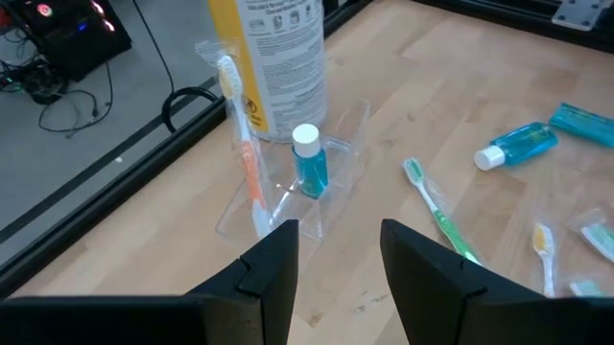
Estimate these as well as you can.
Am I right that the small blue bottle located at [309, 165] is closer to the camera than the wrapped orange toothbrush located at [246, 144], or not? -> No.
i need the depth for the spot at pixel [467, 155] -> 35.2 centimetres.
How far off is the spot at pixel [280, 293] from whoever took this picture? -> 7.6 centimetres.
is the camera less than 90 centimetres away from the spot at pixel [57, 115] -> No.
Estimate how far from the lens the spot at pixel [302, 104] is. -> 34.2 centimetres.
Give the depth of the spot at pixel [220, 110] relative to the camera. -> 41.0 centimetres.
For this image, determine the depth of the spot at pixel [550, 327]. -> 3.9 centimetres.
